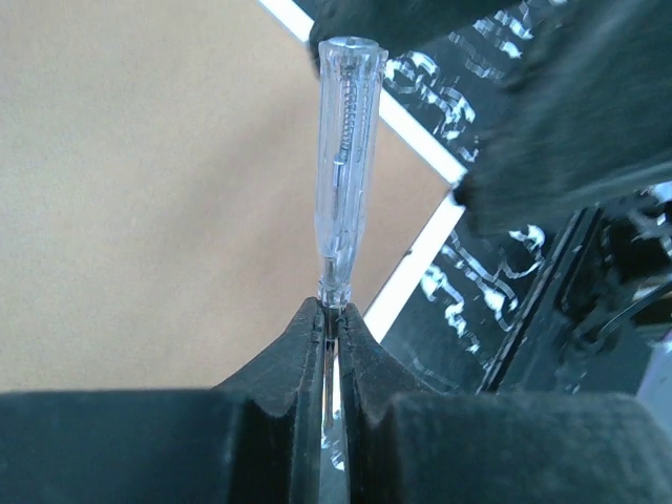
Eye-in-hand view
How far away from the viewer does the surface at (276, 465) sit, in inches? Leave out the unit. 2.0
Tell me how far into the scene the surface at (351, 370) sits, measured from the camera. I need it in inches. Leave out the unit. 3.5
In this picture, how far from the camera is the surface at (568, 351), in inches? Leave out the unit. 14.9
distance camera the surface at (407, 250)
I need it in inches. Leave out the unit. 12.4
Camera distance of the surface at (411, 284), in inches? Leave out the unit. 12.1
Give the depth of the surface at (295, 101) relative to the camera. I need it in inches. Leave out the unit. 12.3
